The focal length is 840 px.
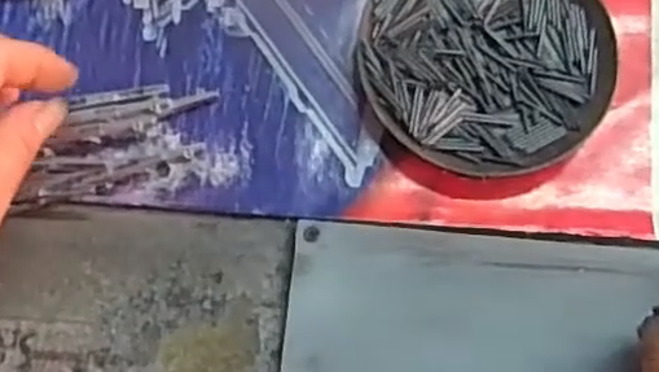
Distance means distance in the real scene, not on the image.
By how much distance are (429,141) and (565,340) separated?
0.346 feet

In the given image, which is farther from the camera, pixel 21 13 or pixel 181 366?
pixel 21 13

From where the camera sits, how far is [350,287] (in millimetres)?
368

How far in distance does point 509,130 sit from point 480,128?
0.01 m

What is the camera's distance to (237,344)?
0.37 m

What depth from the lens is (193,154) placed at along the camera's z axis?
39.4cm

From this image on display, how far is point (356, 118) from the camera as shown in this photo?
399 millimetres

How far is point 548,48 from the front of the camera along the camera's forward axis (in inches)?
15.70

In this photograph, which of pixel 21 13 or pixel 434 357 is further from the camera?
pixel 21 13

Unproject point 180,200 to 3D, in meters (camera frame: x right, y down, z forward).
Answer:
(-0.067, 0.007, 0.388)

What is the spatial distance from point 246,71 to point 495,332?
168mm

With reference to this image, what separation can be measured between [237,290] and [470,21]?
0.17 metres

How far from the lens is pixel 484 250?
37.2cm

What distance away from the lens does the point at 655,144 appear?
15.41 inches

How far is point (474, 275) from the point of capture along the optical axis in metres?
0.37

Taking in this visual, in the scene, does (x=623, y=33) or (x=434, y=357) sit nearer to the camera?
(x=434, y=357)

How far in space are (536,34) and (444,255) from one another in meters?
0.12

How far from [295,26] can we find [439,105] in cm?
8.2

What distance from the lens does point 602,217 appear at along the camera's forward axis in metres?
0.38

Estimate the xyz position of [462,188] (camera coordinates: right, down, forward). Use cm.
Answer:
(6.1, 0.1, 38.4)

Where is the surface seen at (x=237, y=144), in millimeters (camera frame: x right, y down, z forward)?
(-42, -19, 396)
